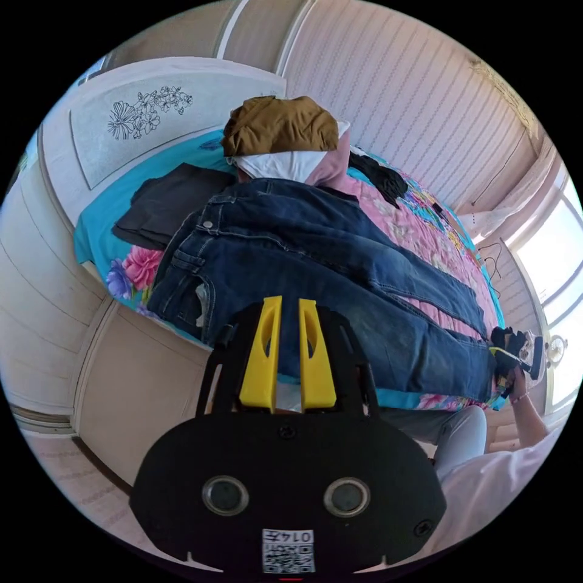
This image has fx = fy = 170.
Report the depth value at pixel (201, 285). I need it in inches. 9.5 in.
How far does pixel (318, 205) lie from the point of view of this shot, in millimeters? 320 mm.
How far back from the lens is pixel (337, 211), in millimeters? 327 mm.
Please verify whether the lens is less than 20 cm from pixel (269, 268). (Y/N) N.
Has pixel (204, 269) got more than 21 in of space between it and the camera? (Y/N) N.
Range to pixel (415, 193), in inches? 35.4 in.
